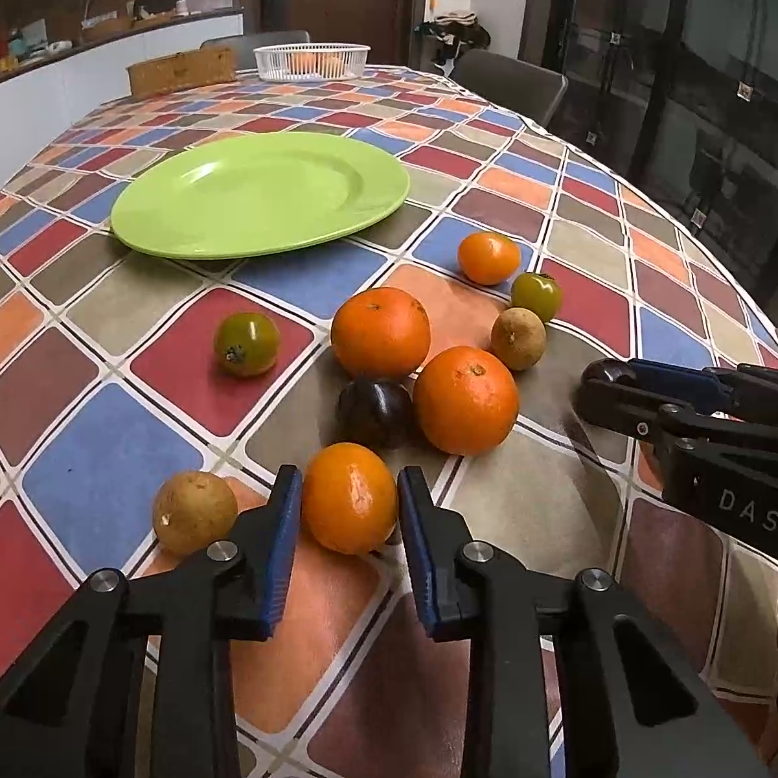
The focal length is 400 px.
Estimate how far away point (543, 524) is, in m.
0.128
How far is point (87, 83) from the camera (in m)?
1.160
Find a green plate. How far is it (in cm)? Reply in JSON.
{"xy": [280, 191], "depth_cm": 27.1}
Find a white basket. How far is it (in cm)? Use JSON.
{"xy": [283, 63], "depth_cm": 61.3}
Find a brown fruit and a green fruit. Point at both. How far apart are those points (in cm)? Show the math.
Brown fruit: pixel (193, 507), depth ≈ 10.6 cm
Green fruit: pixel (247, 341), depth ≈ 15.2 cm
Gap across the image ≈ 5.3 cm
Depth gap = 15.2 - 10.6 = 4.6 cm
Straight-line distance = √(gap across the image² + depth gap²) = √(5.3² + 4.6²) = 7.0 cm
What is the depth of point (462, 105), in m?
0.538
